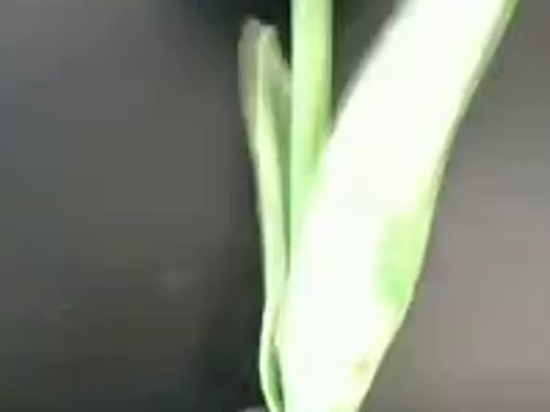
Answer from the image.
Could you estimate how far the green stem at x=310, y=145 is from the camera in m?
Answer: I'd say 0.110 m.
Tell me how far into the scene the spot at pixel x=272, y=117 sits, measured from the camera. Give it in m.
Answer: Roughly 0.119 m.
Checking: how far is the spot at pixel x=92, y=358 from my camera right now in m?
Answer: That's 0.122 m.
What's the depth of the spot at pixel x=219, y=34 in this frame in m?
Answer: 0.130 m or so.
Quick one: depth of the spot at pixel x=288, y=92 in m?
Answer: Approximately 0.122 m.
